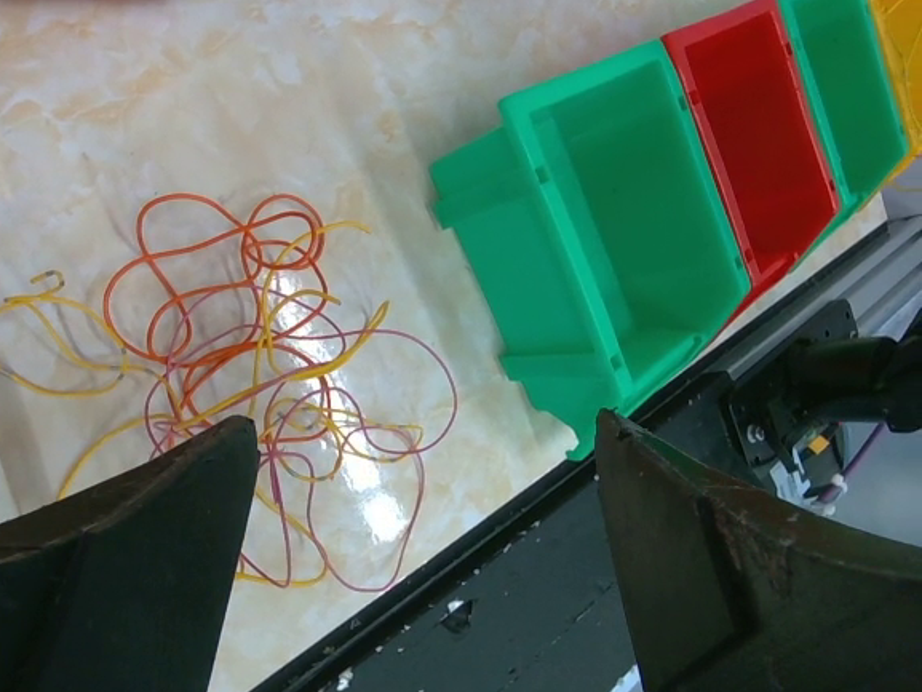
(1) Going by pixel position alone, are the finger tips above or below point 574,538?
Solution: In the frame, the finger tips are above point 574,538.
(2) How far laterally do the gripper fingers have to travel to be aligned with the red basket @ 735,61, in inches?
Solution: Around 7.8in right.
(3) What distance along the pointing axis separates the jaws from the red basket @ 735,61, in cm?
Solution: Roughly 31.3cm.
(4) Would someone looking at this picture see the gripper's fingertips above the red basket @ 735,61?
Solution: No.
